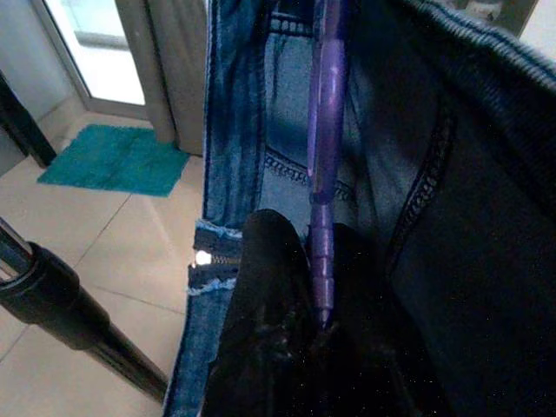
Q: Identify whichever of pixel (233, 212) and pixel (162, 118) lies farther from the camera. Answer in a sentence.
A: Of pixel (233, 212) and pixel (162, 118), the one farther from the camera is pixel (162, 118).
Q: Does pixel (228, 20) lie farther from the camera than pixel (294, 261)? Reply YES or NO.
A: YES
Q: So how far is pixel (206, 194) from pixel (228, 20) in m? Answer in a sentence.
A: A string stretched from pixel (206, 194) to pixel (228, 20) would measure 0.084 m.
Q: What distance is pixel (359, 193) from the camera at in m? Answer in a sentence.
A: The distance from the camera to pixel (359, 193) is 0.150 m.
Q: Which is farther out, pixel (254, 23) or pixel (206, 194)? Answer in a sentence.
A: From the camera's viewpoint, the farther of pixel (254, 23) and pixel (206, 194) is pixel (206, 194).
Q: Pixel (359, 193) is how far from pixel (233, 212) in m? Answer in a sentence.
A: Pixel (359, 193) lies at a distance from pixel (233, 212) of about 0.072 m.
